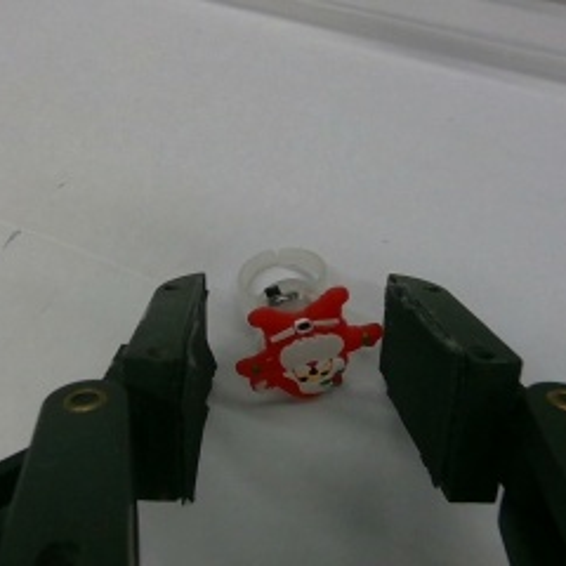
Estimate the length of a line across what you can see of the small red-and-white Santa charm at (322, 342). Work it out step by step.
Physical size ≈ 2.6 cm
Edges: (236, 365), (382, 327)
Size in pixels = √((382 - 236)² + (365 - 327)²) = 151 px
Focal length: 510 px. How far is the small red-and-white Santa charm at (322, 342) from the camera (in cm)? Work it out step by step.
Depth = focal length × physical size / size in pixels = 510 × 2.6 / 151 = 8.8 cm
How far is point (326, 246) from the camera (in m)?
0.13
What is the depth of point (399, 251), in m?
0.12
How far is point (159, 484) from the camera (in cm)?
6.7
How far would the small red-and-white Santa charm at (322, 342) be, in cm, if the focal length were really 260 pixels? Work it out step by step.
Depth = focal length × physical size / size in pixels = 260 × 2.6 / 151 = 4.5 cm
